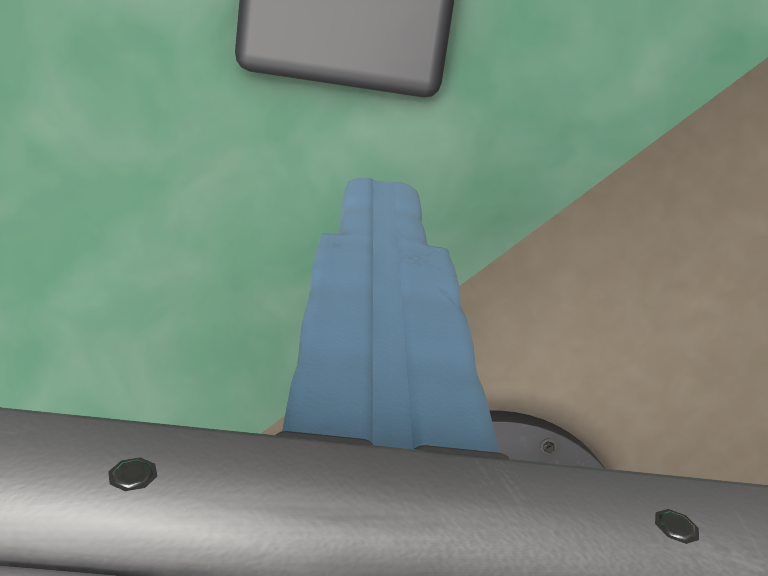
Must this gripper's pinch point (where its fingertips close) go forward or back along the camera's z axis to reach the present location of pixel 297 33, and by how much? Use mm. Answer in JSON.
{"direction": "forward", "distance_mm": 65}

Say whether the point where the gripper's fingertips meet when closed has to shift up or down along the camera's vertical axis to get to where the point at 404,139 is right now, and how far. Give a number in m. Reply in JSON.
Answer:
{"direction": "up", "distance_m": 0.043}

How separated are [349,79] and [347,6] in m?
0.03

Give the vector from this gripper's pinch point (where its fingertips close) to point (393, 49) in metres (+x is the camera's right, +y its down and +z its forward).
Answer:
(0.006, -0.075, 0.068)

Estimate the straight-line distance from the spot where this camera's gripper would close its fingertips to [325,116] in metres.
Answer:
0.10

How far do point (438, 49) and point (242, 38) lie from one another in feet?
0.26

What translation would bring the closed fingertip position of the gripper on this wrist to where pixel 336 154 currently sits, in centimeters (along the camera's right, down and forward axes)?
(-1.9, -3.7, 9.0)

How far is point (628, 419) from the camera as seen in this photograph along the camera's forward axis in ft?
3.75

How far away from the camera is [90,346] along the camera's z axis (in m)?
0.31

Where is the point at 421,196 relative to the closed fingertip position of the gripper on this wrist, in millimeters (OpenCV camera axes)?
(19, -19, 96)

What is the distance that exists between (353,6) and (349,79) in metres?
0.03

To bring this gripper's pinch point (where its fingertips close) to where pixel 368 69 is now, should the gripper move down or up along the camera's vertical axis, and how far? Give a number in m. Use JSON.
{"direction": "up", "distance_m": 0.067}

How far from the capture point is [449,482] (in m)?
0.08

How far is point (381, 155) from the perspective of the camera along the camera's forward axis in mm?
298

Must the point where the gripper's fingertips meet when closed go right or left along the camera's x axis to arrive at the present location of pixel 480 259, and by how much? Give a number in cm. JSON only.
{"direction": "right", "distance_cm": 4.6}

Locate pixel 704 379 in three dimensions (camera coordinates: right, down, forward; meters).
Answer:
(0.530, 0.151, 1.134)

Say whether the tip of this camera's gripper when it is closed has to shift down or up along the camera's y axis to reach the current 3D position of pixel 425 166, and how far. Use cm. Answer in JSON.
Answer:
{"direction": "up", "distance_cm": 3.2}

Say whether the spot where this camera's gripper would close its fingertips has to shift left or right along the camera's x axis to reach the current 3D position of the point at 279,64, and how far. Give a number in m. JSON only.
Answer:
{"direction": "left", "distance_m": 0.040}

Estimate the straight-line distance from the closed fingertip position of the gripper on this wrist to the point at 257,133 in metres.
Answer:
0.11

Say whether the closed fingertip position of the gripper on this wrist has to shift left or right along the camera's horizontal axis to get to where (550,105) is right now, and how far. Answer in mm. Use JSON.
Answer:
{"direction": "right", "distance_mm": 74}
